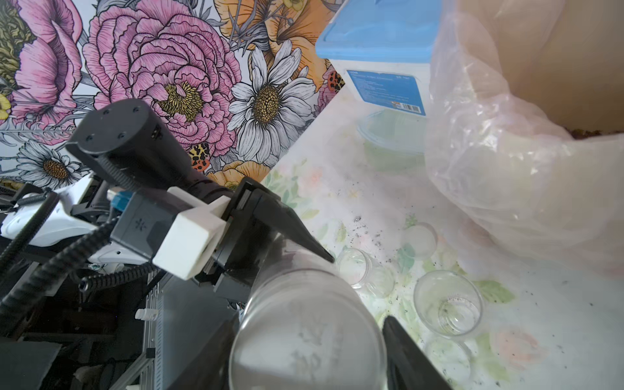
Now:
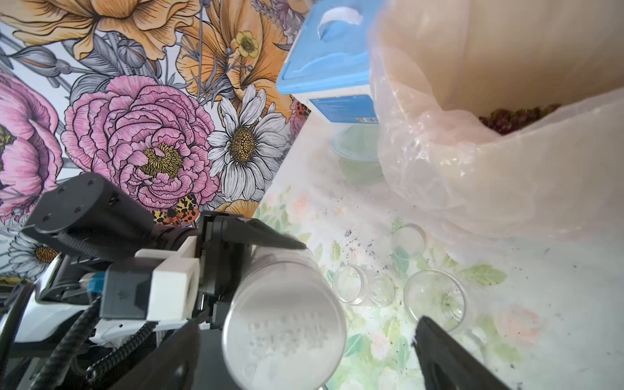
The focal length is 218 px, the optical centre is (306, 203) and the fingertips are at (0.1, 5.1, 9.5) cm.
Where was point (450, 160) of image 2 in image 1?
[524, 153]
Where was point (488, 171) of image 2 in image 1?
[568, 174]
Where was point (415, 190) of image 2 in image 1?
[462, 182]
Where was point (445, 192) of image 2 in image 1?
[499, 190]
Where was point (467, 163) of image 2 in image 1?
[544, 161]
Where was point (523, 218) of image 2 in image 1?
[582, 237]
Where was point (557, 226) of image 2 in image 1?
[608, 255]
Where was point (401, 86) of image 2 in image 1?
[476, 62]
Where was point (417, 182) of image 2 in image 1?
[470, 173]
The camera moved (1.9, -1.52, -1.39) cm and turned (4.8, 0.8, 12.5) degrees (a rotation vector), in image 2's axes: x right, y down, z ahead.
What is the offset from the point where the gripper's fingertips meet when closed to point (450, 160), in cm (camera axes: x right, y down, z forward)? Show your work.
In image 1: (524, 153)
Lens distortion: small
With the camera's turn undone = (524, 153) rotated by (-4.8, -0.8, -12.5) degrees = (500, 129)
Disparity in x = 500 - 450 = 50 px
Pixels from centre = 500 - 306 = 194 px
Depth = (focal length * move right - pixels from centre * move ahead) / disparity = (218 * 1.9 - 194 * (-1.39)) / 50 = (414.2 - (-269.66)) / 50 = 683.86 / 50 = 13.7 cm
Right of the camera = (x - centre x) * depth / focal length = (450 - 306) * 13.7 / 218 = 9.0 cm
Down from the camera = (y - centre y) * depth / focal length = (160 - 203) * 13.7 / 218 = -2.7 cm
From the fingertips = (right, down, depth) - fingertips = (9.0, -2.7, 13.7) - (0.1, 5.1, 9.5) = (8.9, -7.8, 4.2) cm
Is that point where the fingertips would close? no
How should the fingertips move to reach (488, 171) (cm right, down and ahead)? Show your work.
In image 1: (568, 174)
Lens distortion: small
With the camera's turn undone = (568, 174) rotated by (-4.8, -0.8, -12.5) degrees = (546, 139)
Disparity in x = 546 - 488 = 58 px
Pixels from centre = 546 - 306 = 240 px
Depth = (focal length * move right - pixels from centre * move ahead) / disparity = (218 * 1.9 - 240 * (-1.39)) / 58 = (414.2 - (-333.6)) / 58 = 747.8 / 58 = 12.9 cm
Right of the camera = (x - centre x) * depth / focal length = (488 - 306) * 12.9 / 218 = 10.8 cm
Down from the camera = (y - centre y) * depth / focal length = (171 - 203) * 12.9 / 218 = -1.9 cm
From the fingertips = (right, down, depth) - fingertips = (10.8, -1.9, 12.9) - (0.1, 5.1, 9.5) = (10.7, -7.0, 3.4) cm
Is that point where the fingertips would close? no
